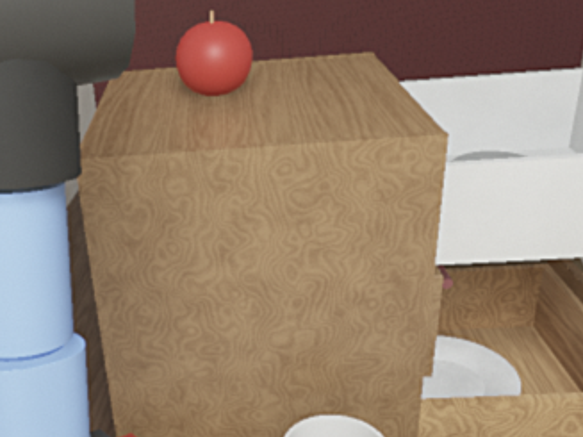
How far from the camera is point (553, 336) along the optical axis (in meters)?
0.932

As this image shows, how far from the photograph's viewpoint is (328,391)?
0.675 metres

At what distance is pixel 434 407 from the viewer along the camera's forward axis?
0.712 meters

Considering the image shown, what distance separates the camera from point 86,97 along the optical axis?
5.101 feet

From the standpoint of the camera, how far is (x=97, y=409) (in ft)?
2.748

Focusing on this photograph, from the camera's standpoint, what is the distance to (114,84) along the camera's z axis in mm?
768

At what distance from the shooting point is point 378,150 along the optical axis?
1.916ft

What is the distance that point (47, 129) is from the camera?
10.22 inches

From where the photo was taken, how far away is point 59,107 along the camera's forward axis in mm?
265
